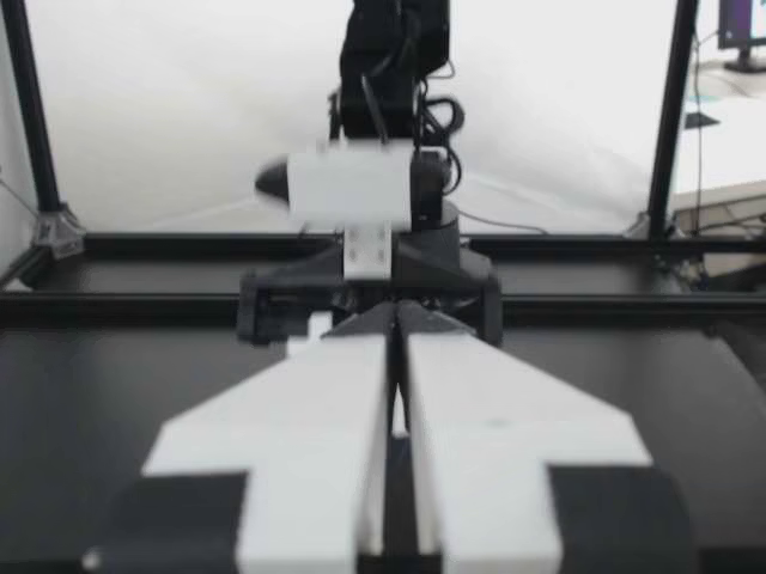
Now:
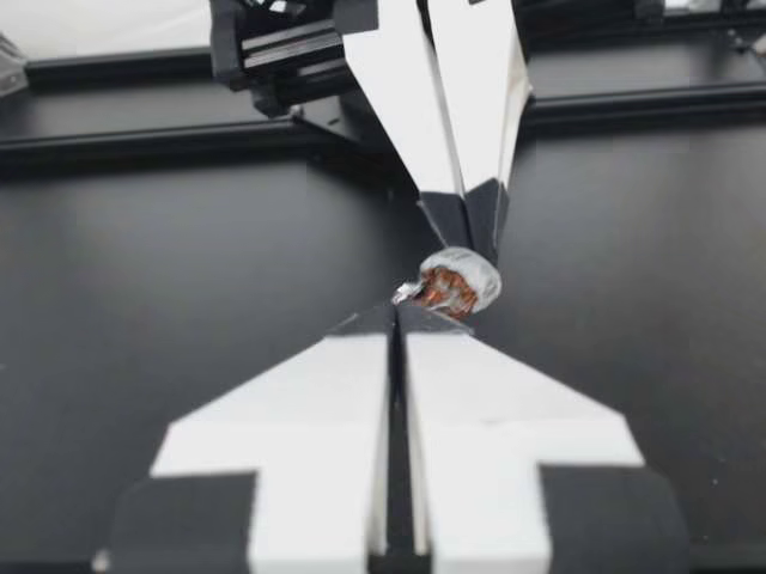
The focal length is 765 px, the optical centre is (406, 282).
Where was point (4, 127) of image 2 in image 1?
[63, 283]
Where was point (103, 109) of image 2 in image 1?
[147, 275]
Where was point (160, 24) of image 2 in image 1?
[199, 213]
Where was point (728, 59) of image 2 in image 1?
[654, 277]
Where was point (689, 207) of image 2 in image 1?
[614, 384]
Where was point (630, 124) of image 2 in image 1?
[573, 320]
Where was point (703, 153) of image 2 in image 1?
[628, 346]
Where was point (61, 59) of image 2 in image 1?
[115, 233]
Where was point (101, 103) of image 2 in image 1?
[145, 270]
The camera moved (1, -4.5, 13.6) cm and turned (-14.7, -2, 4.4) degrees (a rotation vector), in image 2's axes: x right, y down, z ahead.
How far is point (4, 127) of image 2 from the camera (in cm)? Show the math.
Same point in image 1: (63, 283)
Lens distortion: small
Without the rotation = (63, 283) rotated by (14.7, 2, -4.4) degrees = (79, 110)
Disparity in x = 79 - 4 = 75 px
Pixels from centre = 79 - 406 = -327 px
Depth = (focal length * move right - pixels from centre * move ahead) / disparity = (765 * 1 - (-327) * 13.6) / 75 = (765 - (-4447.2)) / 75 = 5212.2 / 75 = 69.5 cm
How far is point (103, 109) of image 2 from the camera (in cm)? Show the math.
Same point in image 1: (147, 275)
Lens distortion: small
Without the rotation = (147, 275) rotated by (14.7, 2, -4.4) degrees = (161, 95)
Disparity in x = 161 - 103 = 58 px
Pixels from centre = 161 - 406 = -245 px
Depth = (focal length * move right - pixels from centre * move ahead) / disparity = (765 * 1 - (-245) * 13.6) / 58 = (765 - (-3332)) / 58 = 4097 / 58 = 70.6 cm
